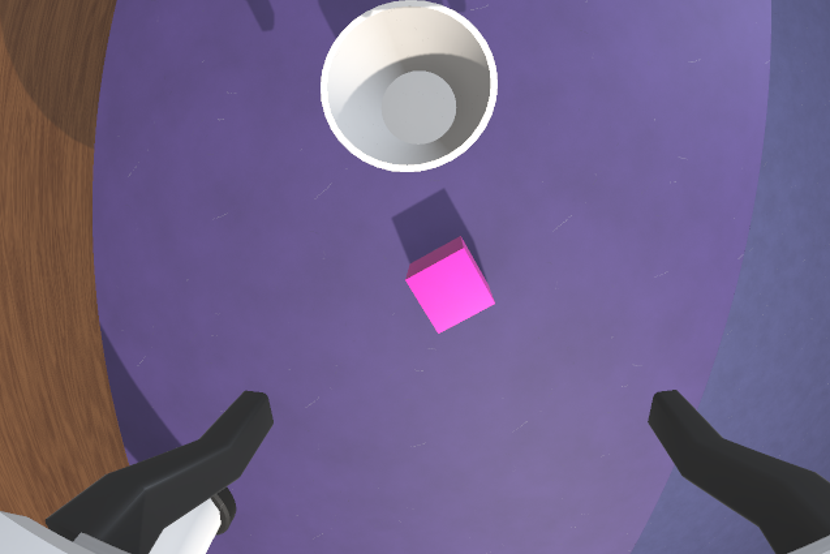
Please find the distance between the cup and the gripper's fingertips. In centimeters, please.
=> 21.5 centimetres
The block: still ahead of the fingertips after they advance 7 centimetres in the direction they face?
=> yes
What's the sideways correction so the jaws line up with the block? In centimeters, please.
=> left: 0.7 centimetres
